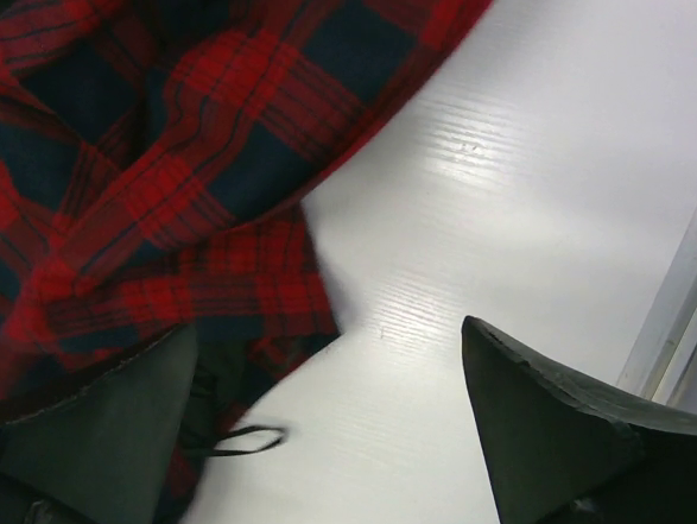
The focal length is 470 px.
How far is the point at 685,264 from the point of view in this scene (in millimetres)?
290

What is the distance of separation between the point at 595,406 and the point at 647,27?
27.4 centimetres

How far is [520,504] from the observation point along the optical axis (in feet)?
0.327

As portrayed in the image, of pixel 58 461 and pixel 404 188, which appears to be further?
pixel 404 188

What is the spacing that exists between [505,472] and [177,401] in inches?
3.47

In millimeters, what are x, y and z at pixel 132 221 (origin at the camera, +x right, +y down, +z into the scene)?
(-115, -22, 248)

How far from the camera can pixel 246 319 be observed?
29.9 cm

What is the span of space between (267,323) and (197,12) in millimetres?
184

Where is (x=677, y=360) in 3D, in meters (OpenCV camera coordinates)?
(0.217, 0.065, 0.307)

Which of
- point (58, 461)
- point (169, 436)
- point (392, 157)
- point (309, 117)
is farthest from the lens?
point (392, 157)

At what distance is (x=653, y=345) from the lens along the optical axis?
30.3cm

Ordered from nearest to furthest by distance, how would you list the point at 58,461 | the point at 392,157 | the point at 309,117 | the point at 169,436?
the point at 58,461
the point at 169,436
the point at 309,117
the point at 392,157

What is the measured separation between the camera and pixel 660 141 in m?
0.276

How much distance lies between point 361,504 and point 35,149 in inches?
12.92

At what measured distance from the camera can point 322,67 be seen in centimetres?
23.0

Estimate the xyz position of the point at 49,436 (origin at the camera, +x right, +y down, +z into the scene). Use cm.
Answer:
(-4.8, 2.8, 7.4)

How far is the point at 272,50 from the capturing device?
233 millimetres

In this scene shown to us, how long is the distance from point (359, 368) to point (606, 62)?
9.66 inches

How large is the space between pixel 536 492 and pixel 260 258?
9.21 inches

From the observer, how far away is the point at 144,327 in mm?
290

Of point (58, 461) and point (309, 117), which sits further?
point (309, 117)

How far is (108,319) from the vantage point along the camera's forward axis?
11.25 inches

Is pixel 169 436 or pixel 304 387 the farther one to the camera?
pixel 304 387
